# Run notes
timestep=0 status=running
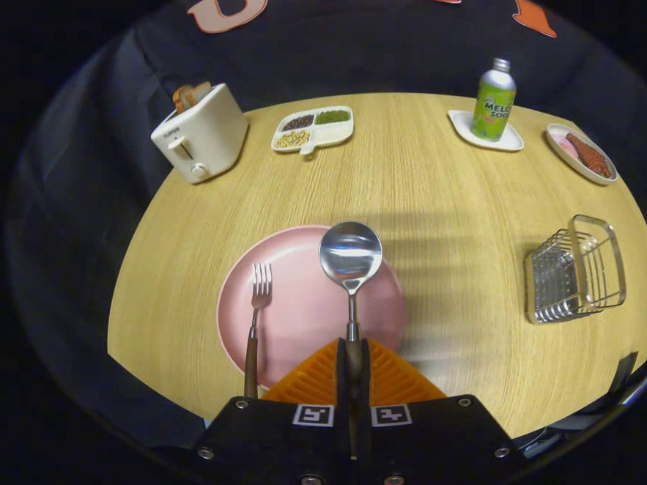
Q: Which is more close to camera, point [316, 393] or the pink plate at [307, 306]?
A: point [316, 393]
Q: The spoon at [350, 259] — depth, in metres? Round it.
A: 0.15
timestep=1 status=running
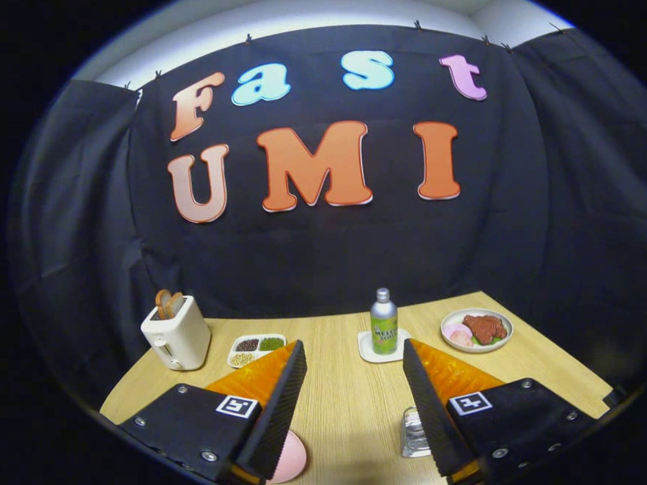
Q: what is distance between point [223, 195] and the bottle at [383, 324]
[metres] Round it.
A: 0.67
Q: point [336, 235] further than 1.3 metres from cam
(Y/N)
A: N
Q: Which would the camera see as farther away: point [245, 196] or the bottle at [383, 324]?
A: point [245, 196]
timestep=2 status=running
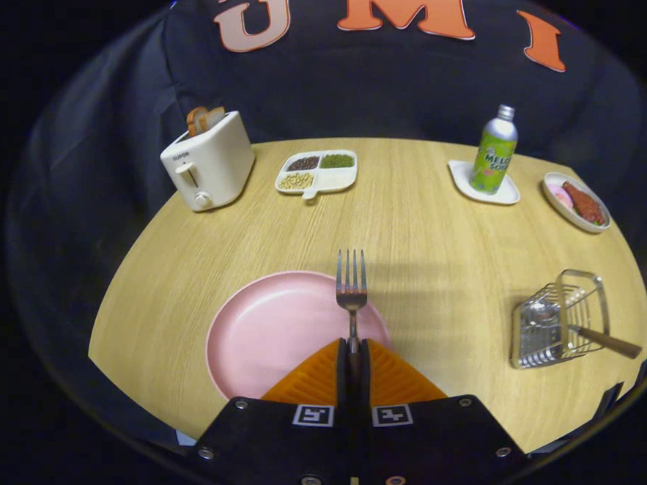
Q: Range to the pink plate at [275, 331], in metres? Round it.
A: 0.25
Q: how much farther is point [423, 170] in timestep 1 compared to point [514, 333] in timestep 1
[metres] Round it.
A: 0.24
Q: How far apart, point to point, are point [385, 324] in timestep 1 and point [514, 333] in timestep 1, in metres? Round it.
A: 0.36
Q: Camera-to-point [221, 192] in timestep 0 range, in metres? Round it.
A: 0.40
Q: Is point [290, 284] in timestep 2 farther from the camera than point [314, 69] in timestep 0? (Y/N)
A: N
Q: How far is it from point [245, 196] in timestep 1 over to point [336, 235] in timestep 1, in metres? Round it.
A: 0.34
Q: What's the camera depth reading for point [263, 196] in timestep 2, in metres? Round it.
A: 0.46
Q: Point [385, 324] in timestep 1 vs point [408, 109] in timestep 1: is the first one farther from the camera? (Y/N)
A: N
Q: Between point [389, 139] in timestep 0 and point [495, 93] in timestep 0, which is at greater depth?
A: point [389, 139] in timestep 0
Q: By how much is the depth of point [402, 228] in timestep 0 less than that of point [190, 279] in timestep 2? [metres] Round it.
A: 0.06
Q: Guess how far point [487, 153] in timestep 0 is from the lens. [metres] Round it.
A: 0.30
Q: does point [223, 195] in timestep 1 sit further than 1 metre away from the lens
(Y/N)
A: N
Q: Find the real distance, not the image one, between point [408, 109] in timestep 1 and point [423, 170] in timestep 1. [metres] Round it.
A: 0.24
